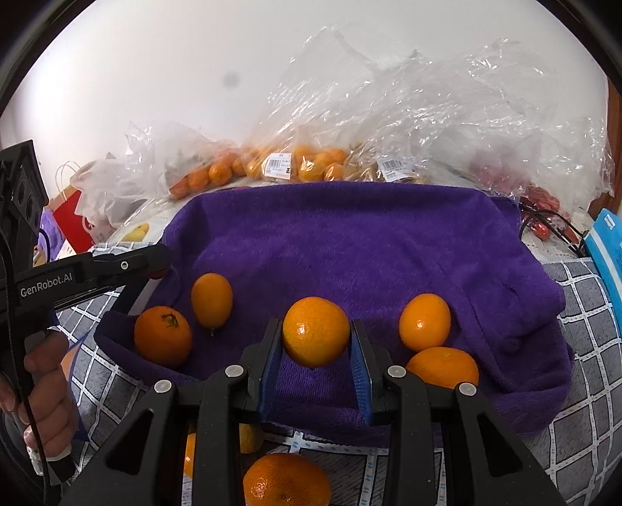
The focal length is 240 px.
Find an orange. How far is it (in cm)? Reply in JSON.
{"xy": [316, 332], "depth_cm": 10.1}
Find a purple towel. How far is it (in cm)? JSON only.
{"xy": [350, 241], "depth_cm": 21.1}
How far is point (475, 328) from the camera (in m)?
0.126
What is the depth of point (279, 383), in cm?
12.8
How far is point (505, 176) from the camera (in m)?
0.191
